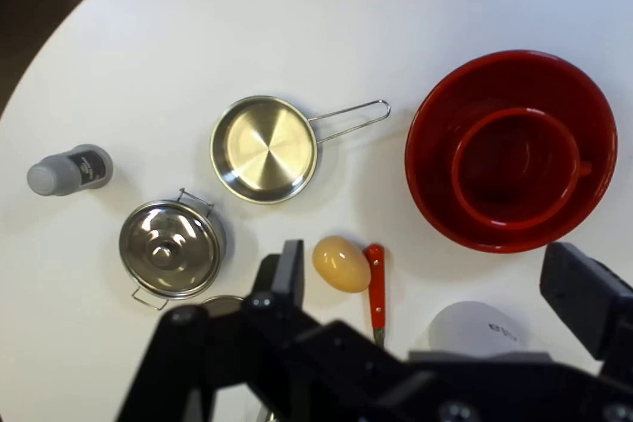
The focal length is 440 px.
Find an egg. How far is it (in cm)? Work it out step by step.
Position in the image: (342, 263)
Edges: (319, 241), (366, 288)
Size in pixels = sqrt((366 - 319)^2 + (288 - 241)^2) = 66 px
Actual size ≈ 6.3 cm
Distance = focal length * actual size / size in pixels = 440 * 6.3 / 66 = 42.0 cm
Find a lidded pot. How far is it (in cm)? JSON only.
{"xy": [168, 249], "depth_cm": 41.5}
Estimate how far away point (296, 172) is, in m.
0.415
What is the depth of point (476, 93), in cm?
37.4
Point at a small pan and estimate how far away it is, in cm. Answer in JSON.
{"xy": [268, 149], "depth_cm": 41.2}
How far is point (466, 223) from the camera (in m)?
0.369
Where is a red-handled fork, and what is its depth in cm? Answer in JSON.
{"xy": [376, 285], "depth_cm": 43.5}
